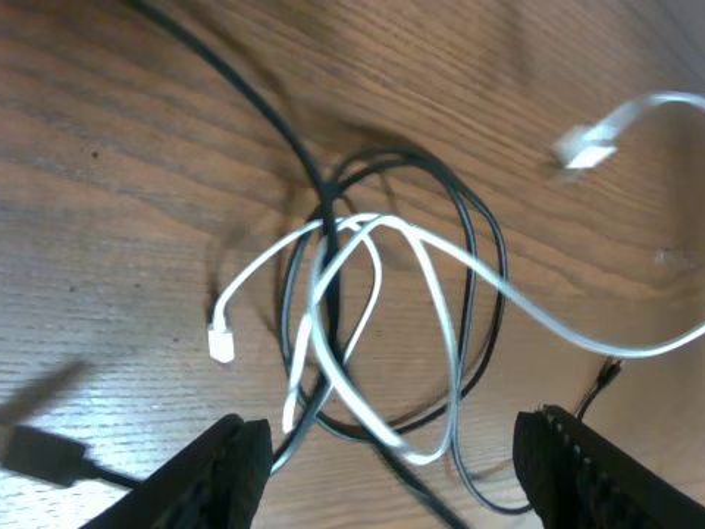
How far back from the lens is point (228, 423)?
approximately 8.5 centimetres
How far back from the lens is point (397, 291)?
approximately 26.8 centimetres
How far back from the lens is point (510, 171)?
approximately 29.6 centimetres
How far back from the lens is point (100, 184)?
approximately 18.5 centimetres
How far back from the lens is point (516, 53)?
approximately 27.9 centimetres
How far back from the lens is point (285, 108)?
approximately 21.4 centimetres
